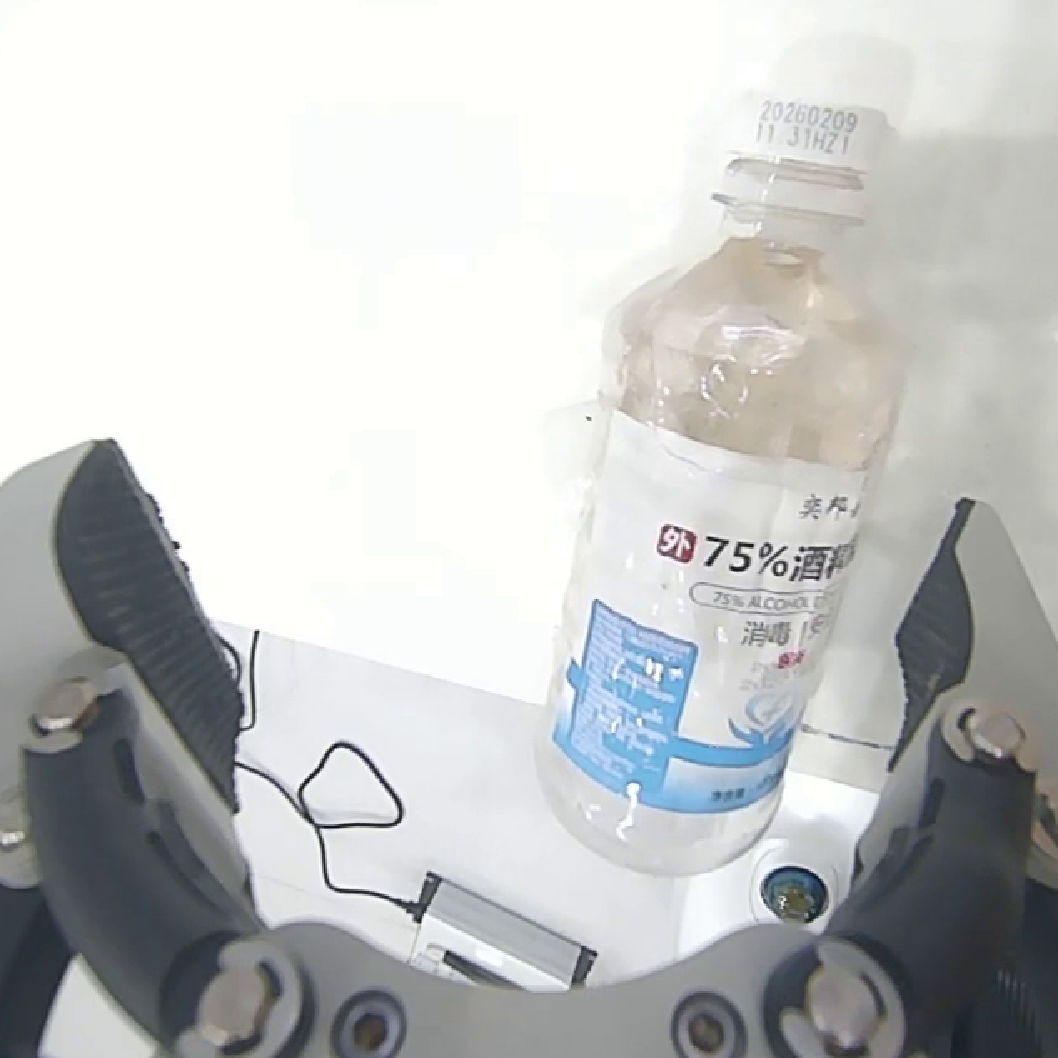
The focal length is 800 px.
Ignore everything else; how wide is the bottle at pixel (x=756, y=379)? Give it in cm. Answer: 5.5
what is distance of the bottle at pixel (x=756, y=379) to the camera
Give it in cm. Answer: 15.4
